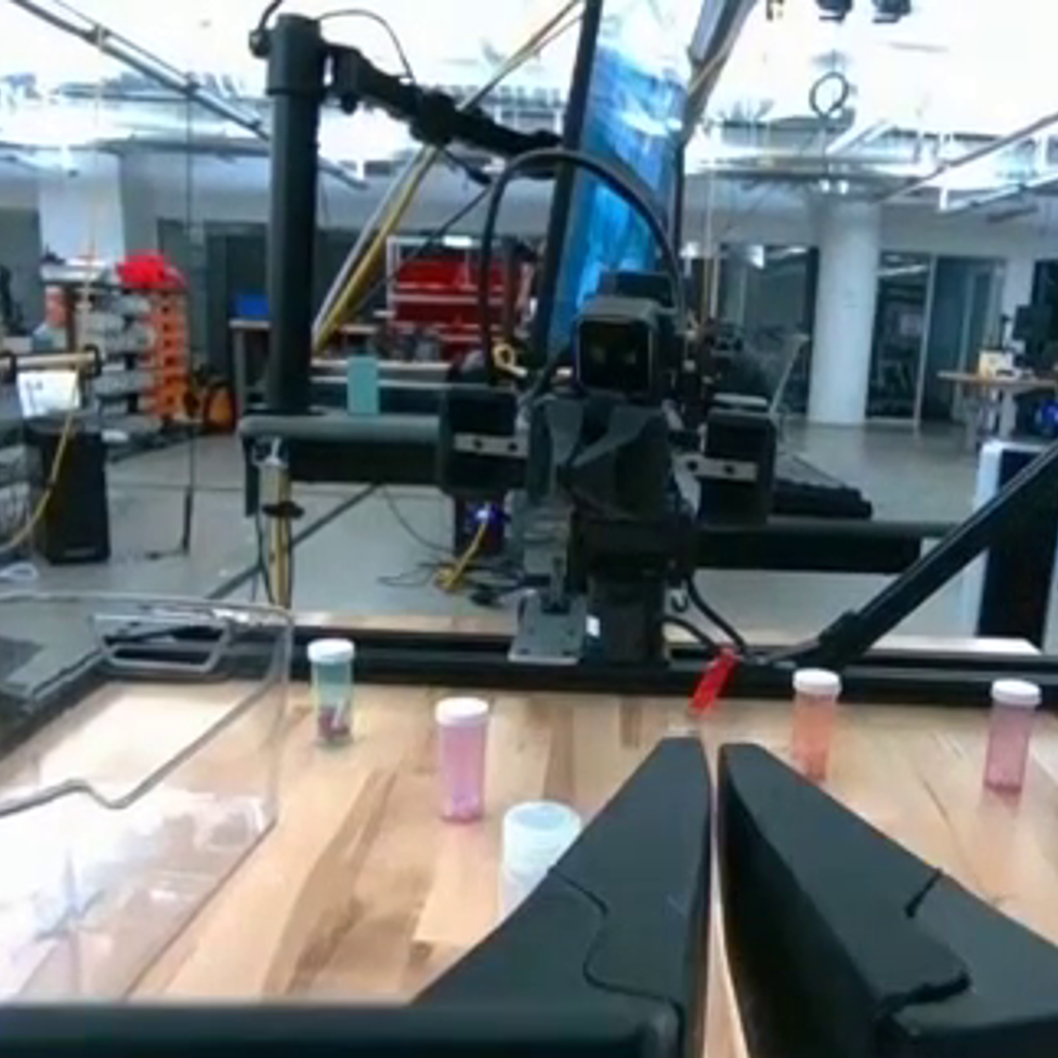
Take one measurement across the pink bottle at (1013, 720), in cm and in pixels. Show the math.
Real size ≈ 5.2 cm
Opposite edges: (1005, 792), (1018, 681)
Apparent size = sqrt((1018 - 1005)^2 + (792 - 681)^2) = 112 px
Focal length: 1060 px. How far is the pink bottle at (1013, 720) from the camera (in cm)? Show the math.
Distance from the camera = focal length * real size / apparent size = 1060 * 5.2 / 112 = 49.2 cm
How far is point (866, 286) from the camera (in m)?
3.419
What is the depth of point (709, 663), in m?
0.595
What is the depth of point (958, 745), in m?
0.512
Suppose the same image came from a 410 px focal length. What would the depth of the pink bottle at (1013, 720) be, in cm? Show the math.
Distance from the camera = focal length * real size / apparent size = 410 * 5.2 / 112 = 19.0 cm
